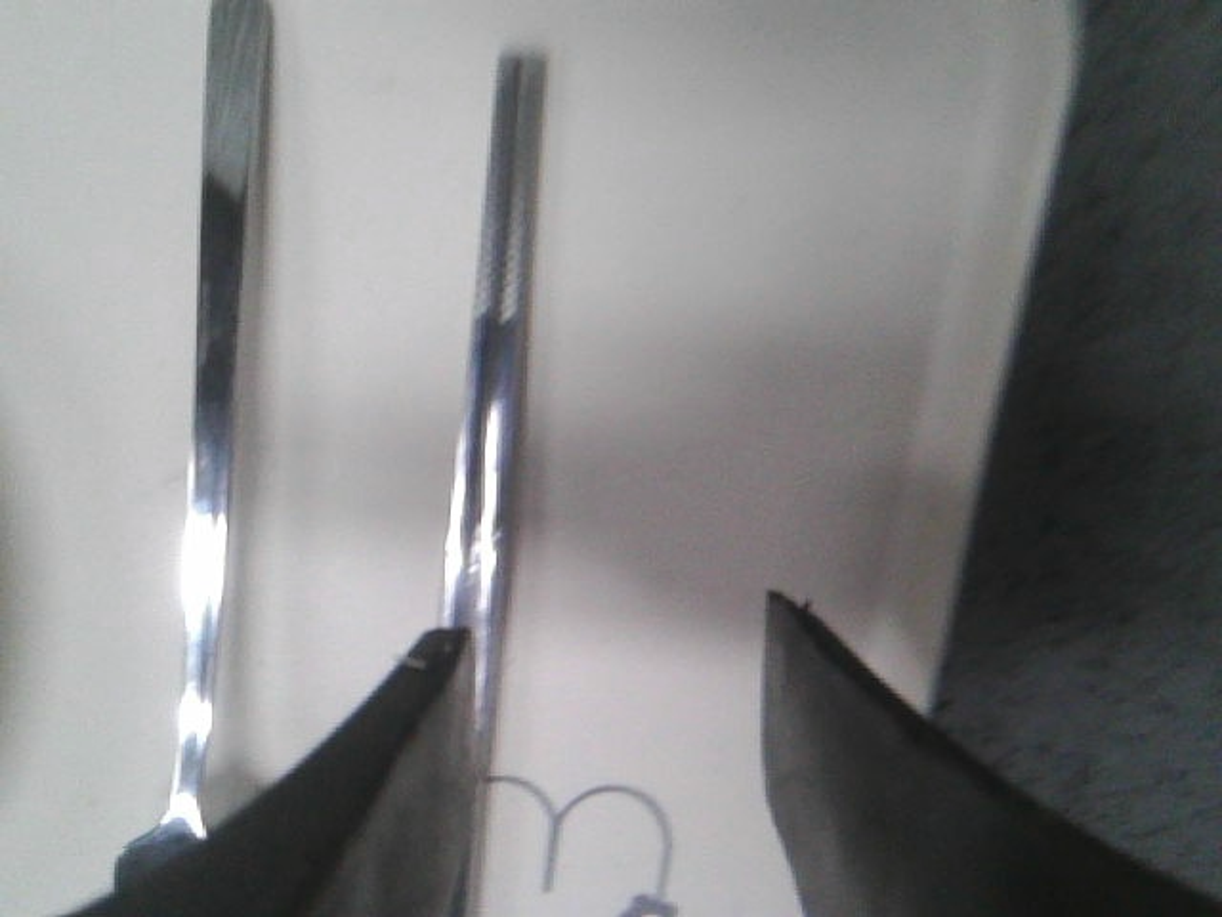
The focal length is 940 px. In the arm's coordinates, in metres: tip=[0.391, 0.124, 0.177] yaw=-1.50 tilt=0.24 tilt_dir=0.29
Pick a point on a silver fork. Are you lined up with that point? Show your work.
Silver fork: pixel (205, 577)
Where the gripper would land: (642, 571)
Offset right in the picture ≈ -0.080 m
Offset up in the picture ≈ 0.002 m
Picture right, in the arm's axes = (cos(yaw), sin(yaw)) = (cos(-1.50), sin(-1.50)) = (0.071, -0.997)
Picture up, in the arm's axes = (-sin(yaw), cos(yaw)) = (0.997, 0.071)
Move = offset right · picture right + offset up · picture up = -0.080 · (0.071, -0.997) + 0.002 · (0.997, 0.071) = (-0.004, 0.080) m
New position = tip + move = (0.391, 0.124) + (-0.004, 0.080) = (0.387, 0.204) m
Distance to move = √((-0.004)² + 0.080²) = 0.080 m
Lined up (within 0.02 m)? 0.080 ≥ 0.02, so no
